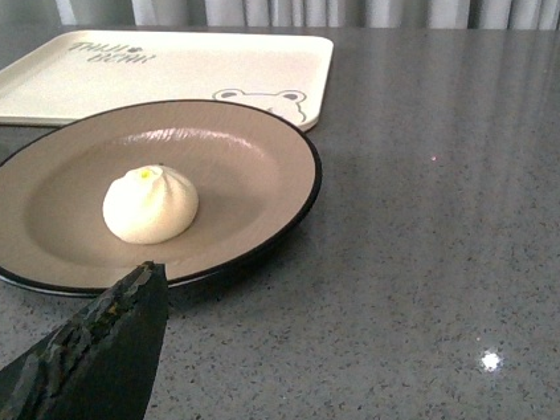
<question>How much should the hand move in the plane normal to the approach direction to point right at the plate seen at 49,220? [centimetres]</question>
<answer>Left 18.7 centimetres / down 13.3 centimetres.</answer>
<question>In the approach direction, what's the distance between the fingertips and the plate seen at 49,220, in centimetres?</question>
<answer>19.6 centimetres.</answer>
